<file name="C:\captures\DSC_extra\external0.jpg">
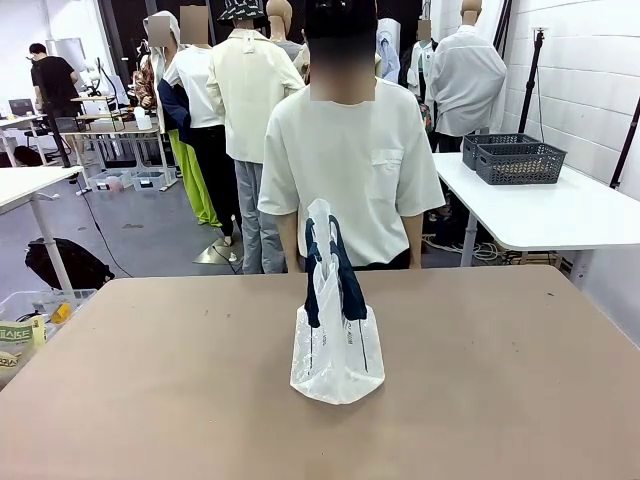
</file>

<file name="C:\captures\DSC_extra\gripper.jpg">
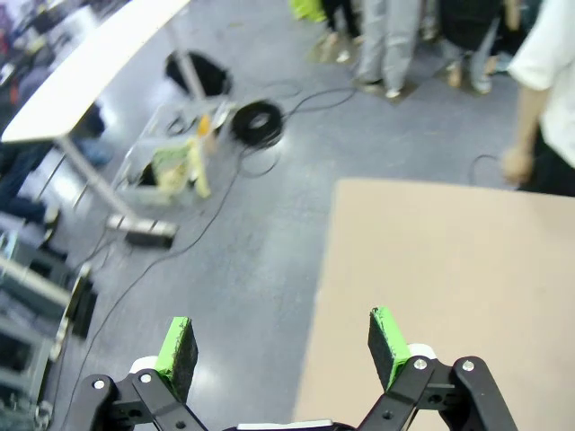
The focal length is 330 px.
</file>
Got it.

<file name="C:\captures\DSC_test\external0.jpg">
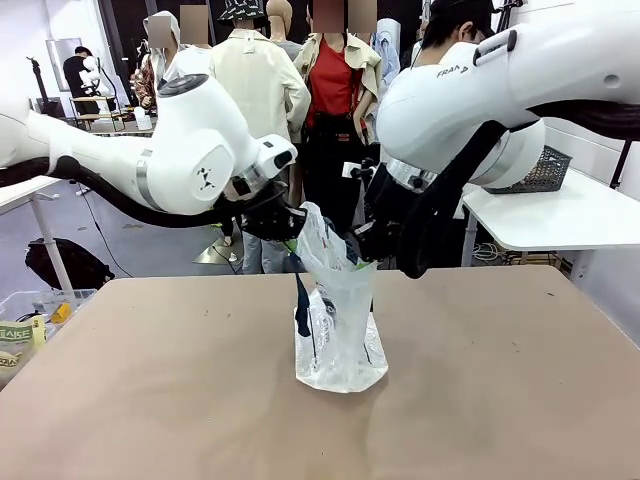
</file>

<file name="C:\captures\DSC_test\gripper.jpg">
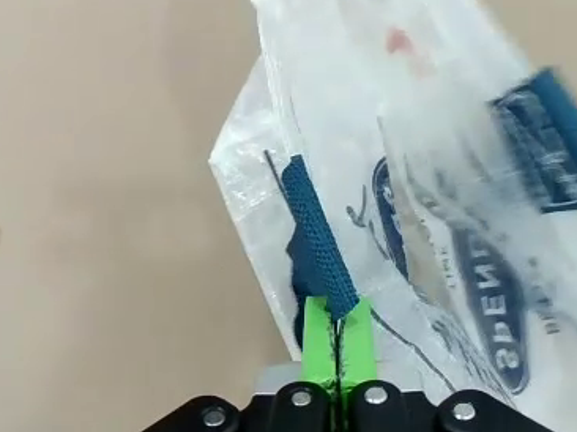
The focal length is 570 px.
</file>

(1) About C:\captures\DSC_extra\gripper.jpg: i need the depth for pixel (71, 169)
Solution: ~7.7 feet
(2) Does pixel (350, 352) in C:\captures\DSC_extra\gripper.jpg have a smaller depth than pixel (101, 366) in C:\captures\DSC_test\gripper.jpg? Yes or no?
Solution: no
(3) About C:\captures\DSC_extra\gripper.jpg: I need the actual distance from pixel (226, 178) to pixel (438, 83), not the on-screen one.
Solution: ~5.2 feet
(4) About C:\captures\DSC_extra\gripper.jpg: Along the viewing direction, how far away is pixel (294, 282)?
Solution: ~4.9 feet
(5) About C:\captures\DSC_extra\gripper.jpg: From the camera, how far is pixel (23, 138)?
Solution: ~3.1 feet
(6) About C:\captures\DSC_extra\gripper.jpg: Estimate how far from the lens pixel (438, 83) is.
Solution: ~6.4 feet
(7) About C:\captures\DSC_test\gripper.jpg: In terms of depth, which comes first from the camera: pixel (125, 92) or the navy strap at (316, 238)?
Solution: the navy strap at (316, 238)
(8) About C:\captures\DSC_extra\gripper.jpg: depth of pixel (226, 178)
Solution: ~6.2 feet
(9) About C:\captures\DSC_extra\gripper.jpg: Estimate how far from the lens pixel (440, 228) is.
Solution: ~1.6 feet
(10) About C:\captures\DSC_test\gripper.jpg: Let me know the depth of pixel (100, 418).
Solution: ~1.1 feet
